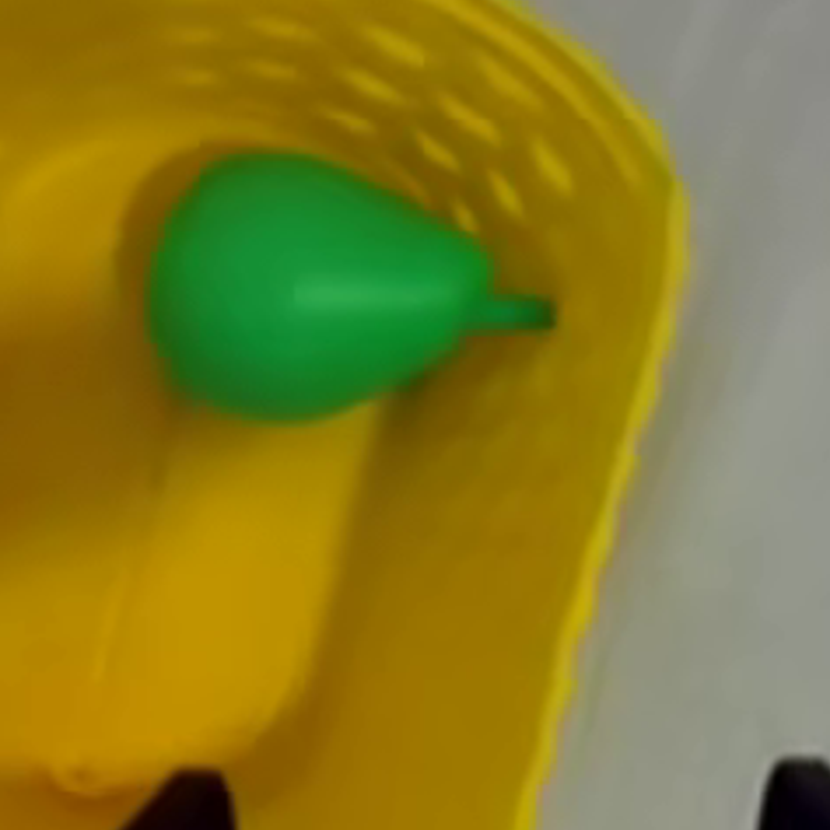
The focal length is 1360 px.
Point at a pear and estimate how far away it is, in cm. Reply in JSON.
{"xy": [299, 278], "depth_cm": 29.5}
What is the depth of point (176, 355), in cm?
31.4
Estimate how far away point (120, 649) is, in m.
0.352
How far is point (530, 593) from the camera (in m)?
0.282
